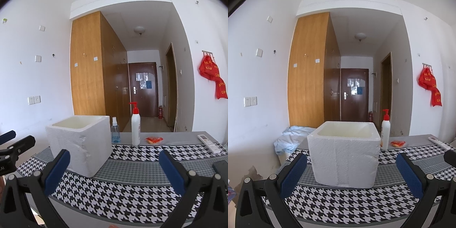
Prompt: Which is the far one, the houndstooth tablecloth seen at x=358, y=201 or the small orange-red soft packet seen at x=397, y=143?
Response: the small orange-red soft packet

Prompt: Which is the far one, the white foam box seen at x=344, y=154 or the white pump bottle seen at x=385, y=130?
Response: the white pump bottle

Prompt: Which is the far one, the spot at pixel x=386, y=95 or the white remote seen at x=439, y=142?
Response: the spot at pixel x=386, y=95

Prompt: Which is the far one, the spot at pixel x=403, y=183 or the spot at pixel x=288, y=95?
Response: the spot at pixel x=288, y=95

